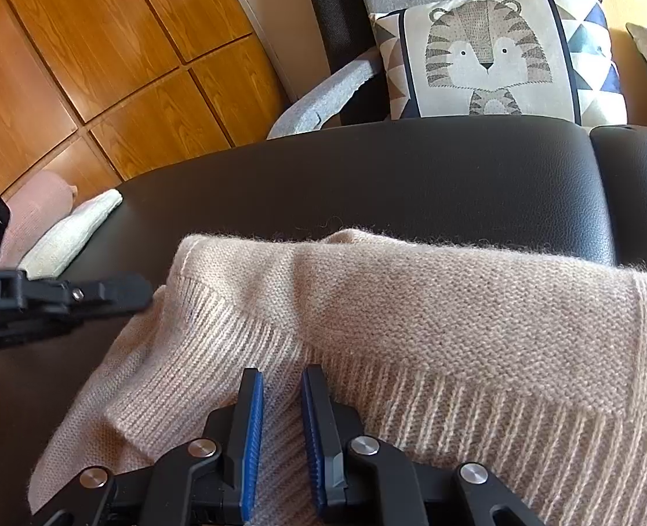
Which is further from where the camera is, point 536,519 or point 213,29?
point 213,29

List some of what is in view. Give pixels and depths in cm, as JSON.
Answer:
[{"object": "black leather cushion", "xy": [371, 173], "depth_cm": 27.1}]

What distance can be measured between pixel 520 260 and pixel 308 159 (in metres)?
0.27

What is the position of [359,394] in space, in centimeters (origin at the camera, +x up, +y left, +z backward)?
(-3.9, -1.1, -10.3)

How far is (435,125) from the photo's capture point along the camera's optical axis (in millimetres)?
299

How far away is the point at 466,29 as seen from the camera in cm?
53.5

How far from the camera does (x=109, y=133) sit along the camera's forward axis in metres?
0.75

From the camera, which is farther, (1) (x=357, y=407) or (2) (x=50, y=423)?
(2) (x=50, y=423)

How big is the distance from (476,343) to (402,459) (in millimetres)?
40

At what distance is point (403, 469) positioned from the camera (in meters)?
0.07

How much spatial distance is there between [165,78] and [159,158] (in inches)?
9.80

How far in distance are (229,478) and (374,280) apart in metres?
0.08

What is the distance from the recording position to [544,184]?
0.621 ft

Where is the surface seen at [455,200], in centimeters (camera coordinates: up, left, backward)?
(3.8, -8.2, -20.8)

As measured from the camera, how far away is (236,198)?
0.33 metres

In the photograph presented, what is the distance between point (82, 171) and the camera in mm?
705

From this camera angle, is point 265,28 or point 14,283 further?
point 265,28

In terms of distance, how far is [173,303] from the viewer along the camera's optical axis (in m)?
0.15
